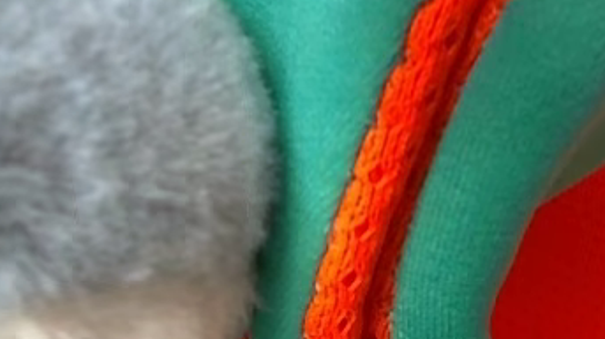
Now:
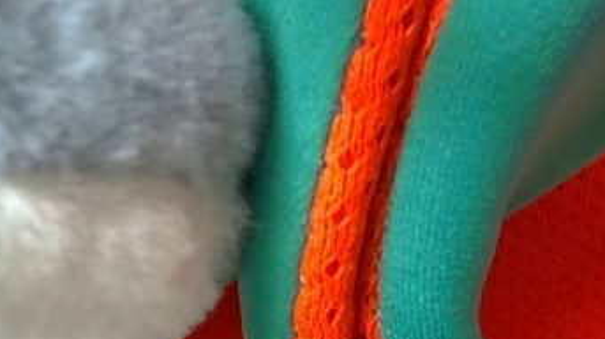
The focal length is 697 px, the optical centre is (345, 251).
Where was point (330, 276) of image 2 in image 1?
moved
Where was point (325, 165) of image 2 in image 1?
moved
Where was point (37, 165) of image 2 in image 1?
moved
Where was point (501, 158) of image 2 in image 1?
moved
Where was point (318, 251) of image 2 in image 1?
moved
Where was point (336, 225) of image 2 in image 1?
moved
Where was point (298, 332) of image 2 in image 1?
moved
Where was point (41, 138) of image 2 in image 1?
moved
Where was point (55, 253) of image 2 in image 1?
moved
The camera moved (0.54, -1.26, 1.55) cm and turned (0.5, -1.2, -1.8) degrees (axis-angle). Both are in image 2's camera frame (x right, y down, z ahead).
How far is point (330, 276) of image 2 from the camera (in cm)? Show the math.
Match in image 1: it moved, so can't triangulate
Depth by eye ≈ 7.4 cm
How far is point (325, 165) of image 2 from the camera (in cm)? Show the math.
Match in image 1: it moved, so can't triangulate
Depth by eye ≈ 7.2 cm
